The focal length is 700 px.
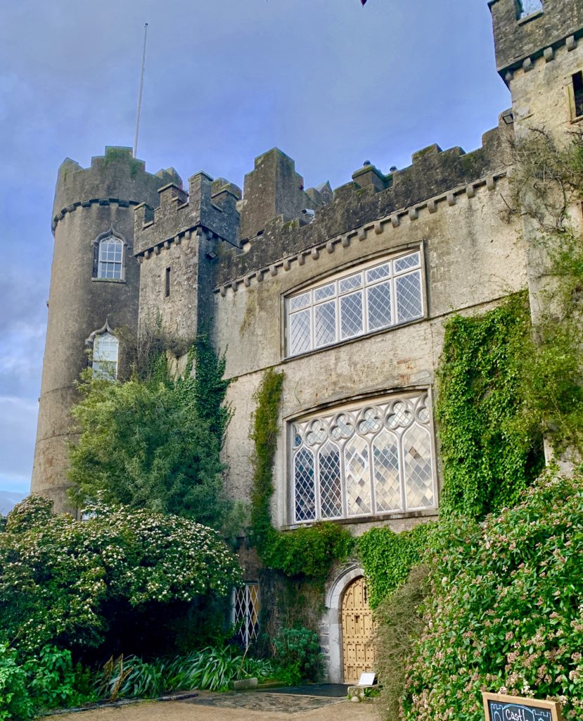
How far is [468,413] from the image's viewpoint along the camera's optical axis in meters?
12.4

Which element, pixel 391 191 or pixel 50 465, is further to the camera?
pixel 50 465

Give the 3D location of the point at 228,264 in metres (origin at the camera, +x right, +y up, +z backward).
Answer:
(-1.67, 2.55, -18.64)

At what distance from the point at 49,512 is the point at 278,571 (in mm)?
4885

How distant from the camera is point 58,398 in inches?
829

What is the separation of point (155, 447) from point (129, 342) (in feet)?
14.1

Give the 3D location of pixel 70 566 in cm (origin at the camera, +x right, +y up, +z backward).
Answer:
(-367, -342, -1165)

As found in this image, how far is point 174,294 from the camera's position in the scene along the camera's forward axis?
62.1 feet

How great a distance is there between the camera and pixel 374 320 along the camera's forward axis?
49.2ft

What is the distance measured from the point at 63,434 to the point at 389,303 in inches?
436

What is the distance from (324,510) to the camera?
1485cm

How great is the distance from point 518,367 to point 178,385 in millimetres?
8696

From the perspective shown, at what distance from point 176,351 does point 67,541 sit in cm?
709

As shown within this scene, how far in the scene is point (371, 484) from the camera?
1410 cm

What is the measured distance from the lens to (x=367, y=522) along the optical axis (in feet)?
45.2

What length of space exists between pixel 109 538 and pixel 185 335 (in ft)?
23.1

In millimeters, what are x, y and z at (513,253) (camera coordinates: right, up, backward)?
(4115, 1973, -12969)

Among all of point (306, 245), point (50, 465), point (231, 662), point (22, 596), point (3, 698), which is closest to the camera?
point (3, 698)

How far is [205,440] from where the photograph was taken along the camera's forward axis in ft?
54.1

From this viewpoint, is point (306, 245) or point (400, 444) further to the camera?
point (306, 245)

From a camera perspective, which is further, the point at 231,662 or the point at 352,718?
the point at 231,662

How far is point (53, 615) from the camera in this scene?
35.8 ft

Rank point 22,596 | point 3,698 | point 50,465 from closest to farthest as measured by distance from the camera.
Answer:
point 3,698 → point 22,596 → point 50,465
